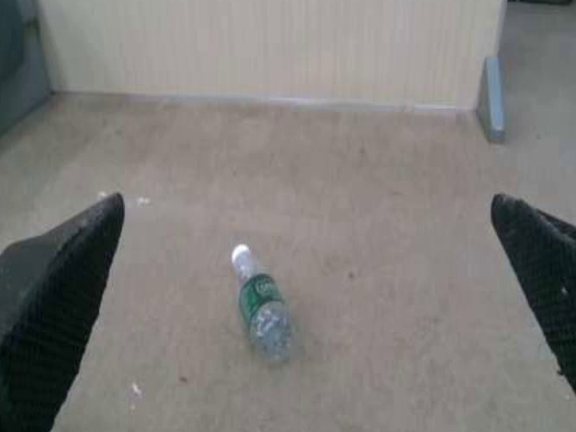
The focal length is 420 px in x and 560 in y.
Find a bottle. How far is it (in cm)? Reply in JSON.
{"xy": [265, 311], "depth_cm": 51.8}
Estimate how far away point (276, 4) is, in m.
1.060
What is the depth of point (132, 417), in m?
0.495
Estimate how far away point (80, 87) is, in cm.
127.3
